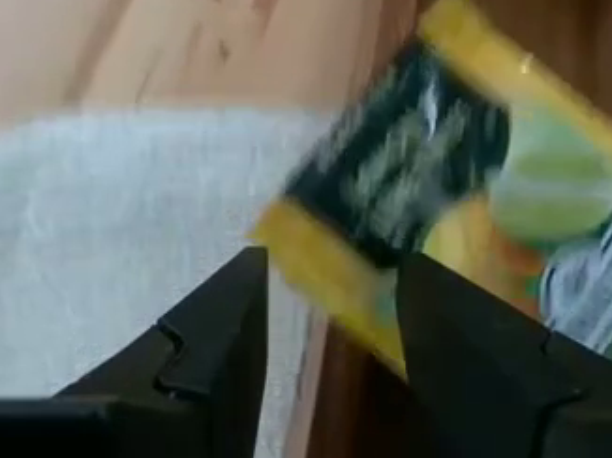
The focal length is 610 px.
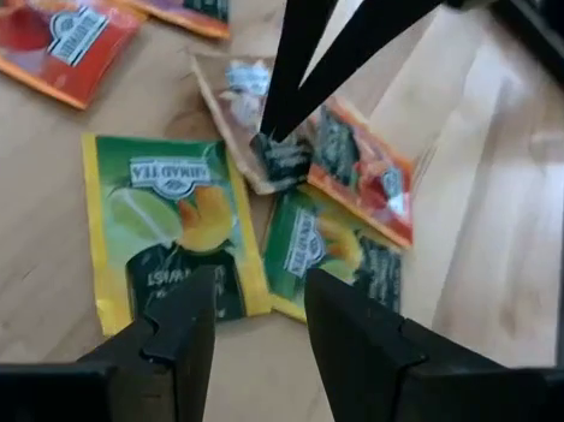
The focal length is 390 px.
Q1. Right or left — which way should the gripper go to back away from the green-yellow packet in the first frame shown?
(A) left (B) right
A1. (A) left

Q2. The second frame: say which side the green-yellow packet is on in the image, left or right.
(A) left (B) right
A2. (A) left

